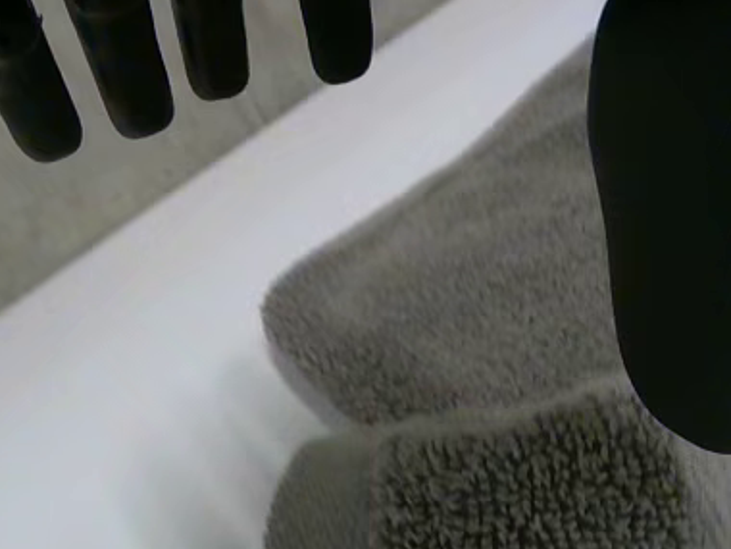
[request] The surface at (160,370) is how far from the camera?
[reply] 0.389 m
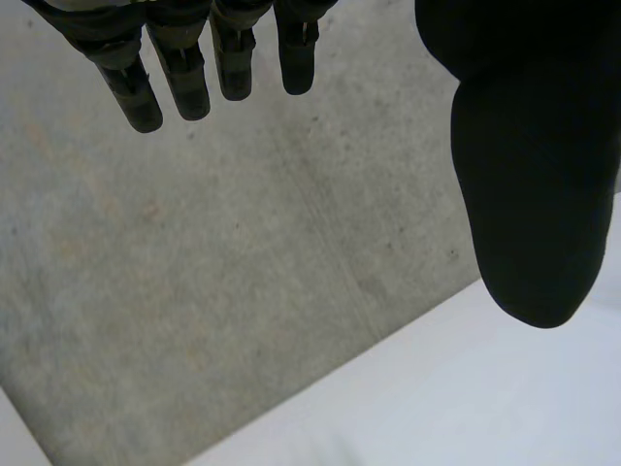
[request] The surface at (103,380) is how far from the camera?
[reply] 0.615 m
